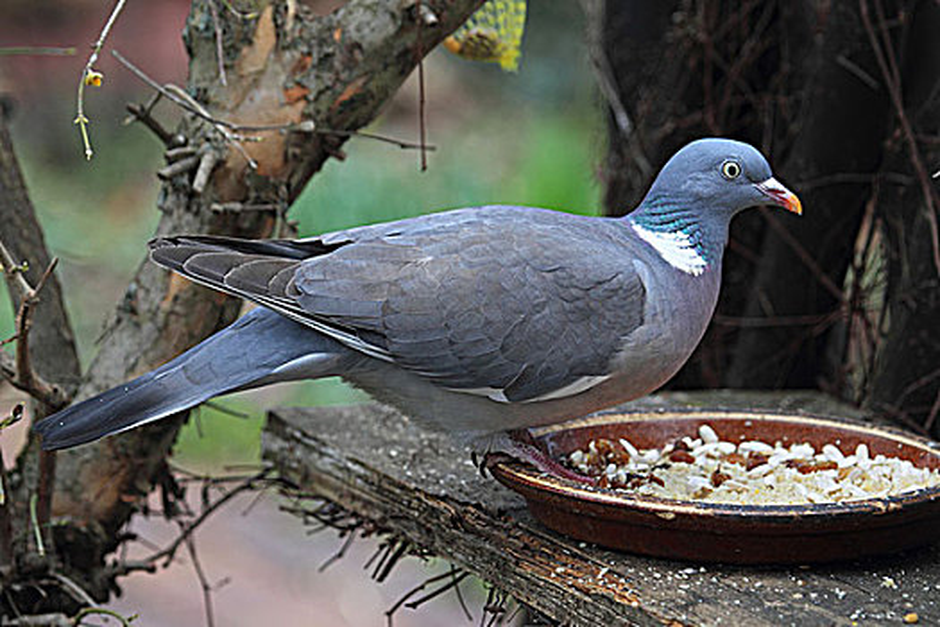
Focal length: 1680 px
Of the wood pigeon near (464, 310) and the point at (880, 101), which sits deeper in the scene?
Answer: point at (880, 101)
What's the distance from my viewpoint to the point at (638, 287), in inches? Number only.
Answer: 33
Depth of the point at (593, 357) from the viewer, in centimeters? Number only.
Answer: 82
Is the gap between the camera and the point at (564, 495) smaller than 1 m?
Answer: Yes
